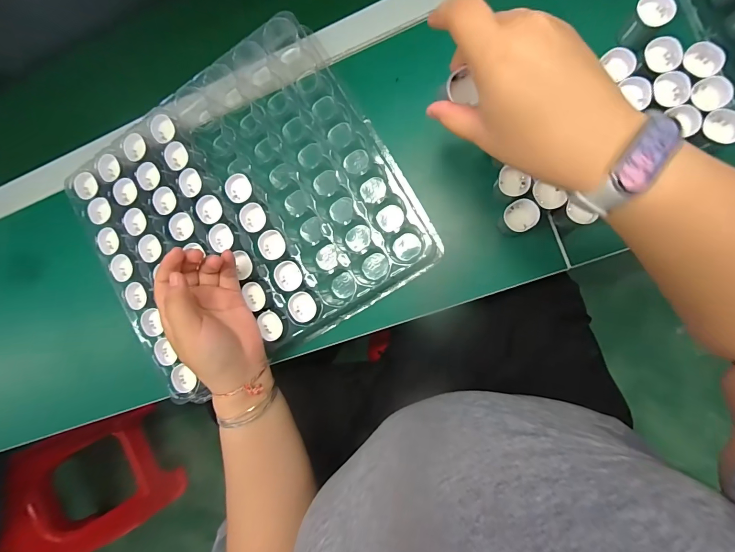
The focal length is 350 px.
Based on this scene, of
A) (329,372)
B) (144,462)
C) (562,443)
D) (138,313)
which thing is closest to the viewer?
(562,443)

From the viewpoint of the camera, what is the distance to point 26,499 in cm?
81.7

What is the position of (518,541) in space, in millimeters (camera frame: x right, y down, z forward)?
(73, 129, 172)

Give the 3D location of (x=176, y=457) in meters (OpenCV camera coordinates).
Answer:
(-0.672, 0.637, 1.224)

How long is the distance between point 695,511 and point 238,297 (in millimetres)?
345

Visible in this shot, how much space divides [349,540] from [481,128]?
29.0 cm

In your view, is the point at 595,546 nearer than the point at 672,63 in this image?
Yes

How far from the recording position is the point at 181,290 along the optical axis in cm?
29.2

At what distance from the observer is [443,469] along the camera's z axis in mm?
226

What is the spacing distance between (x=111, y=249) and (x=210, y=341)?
0.689ft

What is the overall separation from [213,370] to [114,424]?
41.76 inches

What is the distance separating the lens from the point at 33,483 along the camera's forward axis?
84.7 cm

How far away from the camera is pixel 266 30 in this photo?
364 millimetres

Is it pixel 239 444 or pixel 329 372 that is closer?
pixel 239 444

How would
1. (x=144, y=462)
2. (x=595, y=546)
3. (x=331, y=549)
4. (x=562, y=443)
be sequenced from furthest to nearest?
(x=144, y=462) > (x=331, y=549) > (x=562, y=443) > (x=595, y=546)

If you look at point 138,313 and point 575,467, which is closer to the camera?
point 575,467

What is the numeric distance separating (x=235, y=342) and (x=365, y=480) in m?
0.159

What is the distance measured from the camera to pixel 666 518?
0.146 meters

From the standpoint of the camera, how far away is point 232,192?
14.83 inches

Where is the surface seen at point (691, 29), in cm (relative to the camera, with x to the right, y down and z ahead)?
(31.0, -23.6, 33.5)

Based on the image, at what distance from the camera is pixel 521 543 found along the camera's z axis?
0.170m

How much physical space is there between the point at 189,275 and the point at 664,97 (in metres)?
0.467

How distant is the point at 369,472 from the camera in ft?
0.876
